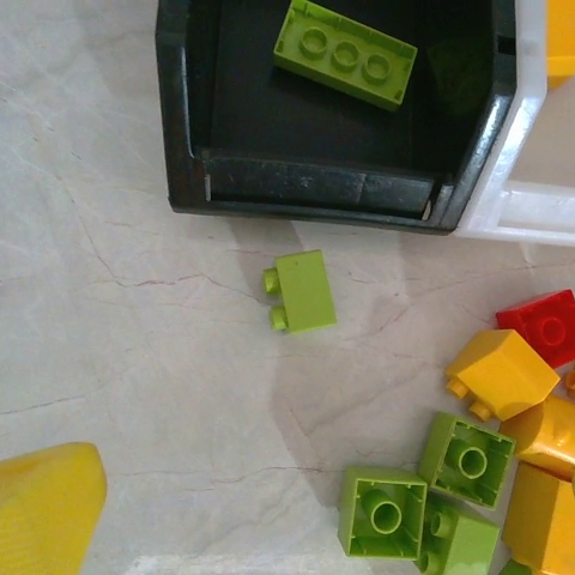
Question: If the green lego located at column 324, row 47 is towed to the right on screen, is it being pulled toward the green brick located at column 465, row 460?
Answer: Yes.

Question: Which way would a fan aimed from the green brick located at column 465, row 460 at the green lego located at column 324, row 47 push the air, right or left as seen by the camera?
Answer: Left.

Question: If the photo is revealed on screen with an upward wipe, which of the green brick located at column 465, row 460 or the green lego located at column 324, row 47 shows up first?
Answer: The green brick.

